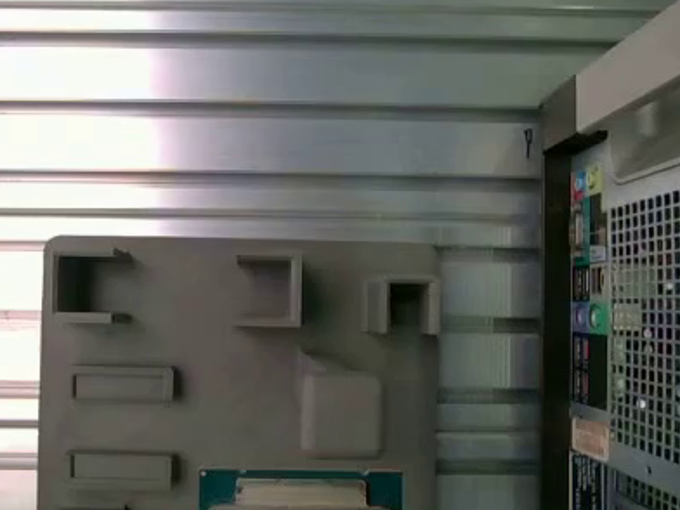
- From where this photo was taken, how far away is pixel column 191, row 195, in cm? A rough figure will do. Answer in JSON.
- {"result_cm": 38}
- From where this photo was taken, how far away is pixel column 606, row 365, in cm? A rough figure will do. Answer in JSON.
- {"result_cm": 35}
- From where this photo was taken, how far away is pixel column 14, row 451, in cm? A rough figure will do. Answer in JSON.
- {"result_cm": 36}
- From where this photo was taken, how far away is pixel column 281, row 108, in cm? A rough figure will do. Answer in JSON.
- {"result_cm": 39}
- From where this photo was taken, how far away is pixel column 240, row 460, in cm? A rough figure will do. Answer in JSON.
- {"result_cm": 37}
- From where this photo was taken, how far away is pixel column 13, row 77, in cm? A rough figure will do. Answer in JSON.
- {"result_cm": 38}
